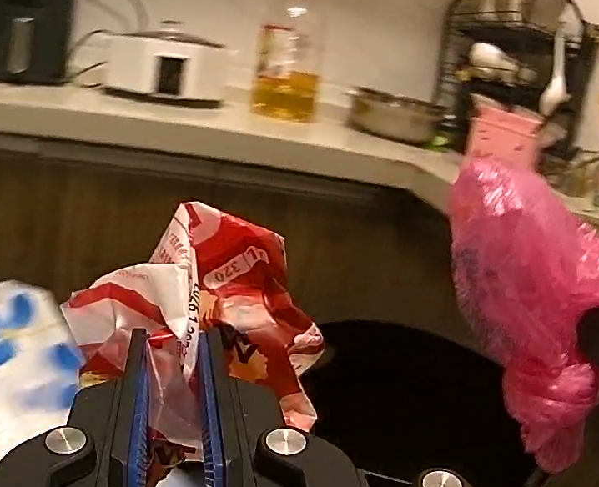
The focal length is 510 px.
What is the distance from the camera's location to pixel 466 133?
1269 millimetres

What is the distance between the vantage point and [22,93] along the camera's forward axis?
2.579 feet

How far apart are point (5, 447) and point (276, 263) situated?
27.3 cm

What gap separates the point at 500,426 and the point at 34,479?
0.406 metres

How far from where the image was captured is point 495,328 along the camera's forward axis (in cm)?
16.3

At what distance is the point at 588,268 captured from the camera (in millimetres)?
168

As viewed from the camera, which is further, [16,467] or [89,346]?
[89,346]

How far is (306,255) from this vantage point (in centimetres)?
91.3

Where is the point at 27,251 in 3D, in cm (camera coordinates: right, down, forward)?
(-46.1, 1.7, 78.2)

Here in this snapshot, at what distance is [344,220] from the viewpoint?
2.974 ft

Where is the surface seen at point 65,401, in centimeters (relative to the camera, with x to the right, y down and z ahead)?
(-17.5, 12.5, 34.9)

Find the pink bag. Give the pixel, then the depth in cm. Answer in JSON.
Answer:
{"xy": [525, 265], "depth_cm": 15.1}

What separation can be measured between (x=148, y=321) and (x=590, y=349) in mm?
151

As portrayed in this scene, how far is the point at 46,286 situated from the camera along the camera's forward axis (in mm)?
812

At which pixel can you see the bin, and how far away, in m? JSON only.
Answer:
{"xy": [400, 382], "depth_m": 0.451}

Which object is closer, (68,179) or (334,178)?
(68,179)

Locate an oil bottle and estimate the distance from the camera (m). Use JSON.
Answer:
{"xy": [287, 57], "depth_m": 1.097}

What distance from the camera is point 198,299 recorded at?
5.07 inches

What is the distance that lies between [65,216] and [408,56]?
1.077m

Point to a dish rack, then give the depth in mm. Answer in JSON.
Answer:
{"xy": [516, 48], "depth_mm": 1112}

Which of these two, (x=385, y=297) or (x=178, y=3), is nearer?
(x=385, y=297)

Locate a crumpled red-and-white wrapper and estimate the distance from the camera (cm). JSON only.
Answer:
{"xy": [216, 290], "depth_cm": 13.3}
